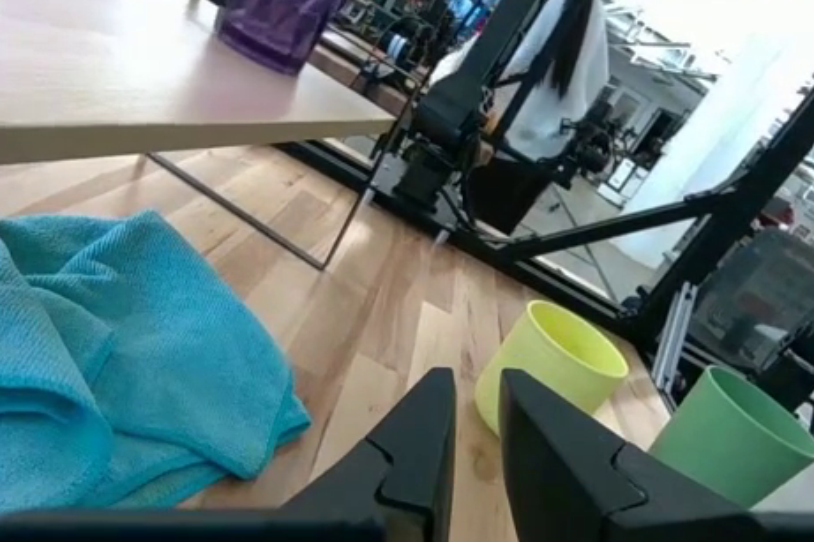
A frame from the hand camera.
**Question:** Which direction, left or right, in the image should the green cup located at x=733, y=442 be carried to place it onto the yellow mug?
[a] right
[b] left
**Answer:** b

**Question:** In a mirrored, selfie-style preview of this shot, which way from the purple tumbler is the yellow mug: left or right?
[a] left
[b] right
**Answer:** a

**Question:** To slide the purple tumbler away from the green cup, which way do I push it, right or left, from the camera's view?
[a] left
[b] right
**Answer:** a

